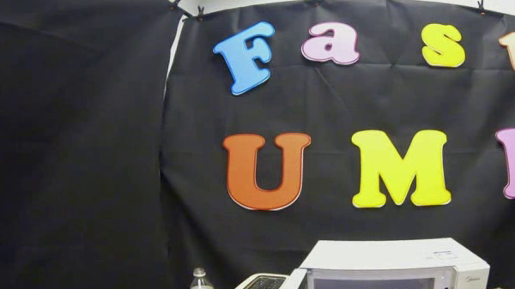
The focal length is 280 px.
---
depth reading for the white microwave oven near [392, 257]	0.500 metres
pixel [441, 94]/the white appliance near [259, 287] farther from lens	Pixel [441, 94]
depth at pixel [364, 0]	0.993 metres
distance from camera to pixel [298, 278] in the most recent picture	0.442 metres
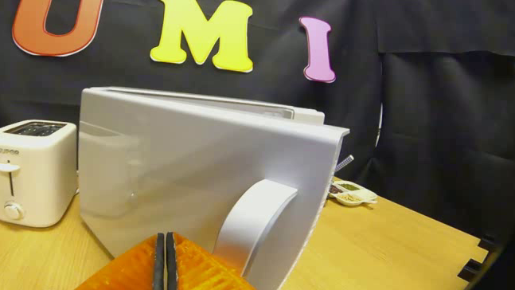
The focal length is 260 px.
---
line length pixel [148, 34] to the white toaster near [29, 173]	0.577 metres
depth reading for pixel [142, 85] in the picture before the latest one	0.967 metres
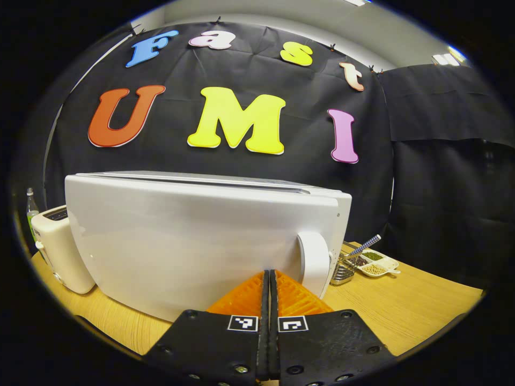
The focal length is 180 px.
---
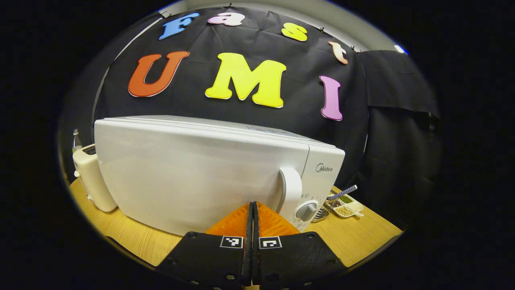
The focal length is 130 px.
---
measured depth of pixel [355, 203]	0.324 metres
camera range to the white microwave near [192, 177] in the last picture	0.114 metres
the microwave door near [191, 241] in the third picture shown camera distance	0.123 metres
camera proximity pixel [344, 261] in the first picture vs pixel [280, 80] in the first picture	Pixel [344, 261] in the first picture
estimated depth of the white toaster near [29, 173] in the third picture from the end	0.231 metres
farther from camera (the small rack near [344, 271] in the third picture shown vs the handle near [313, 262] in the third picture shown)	The small rack
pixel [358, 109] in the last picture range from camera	0.598 metres
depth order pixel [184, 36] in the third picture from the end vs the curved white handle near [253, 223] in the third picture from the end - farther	Pixel [184, 36] in the third picture from the end
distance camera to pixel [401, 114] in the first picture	0.838 metres
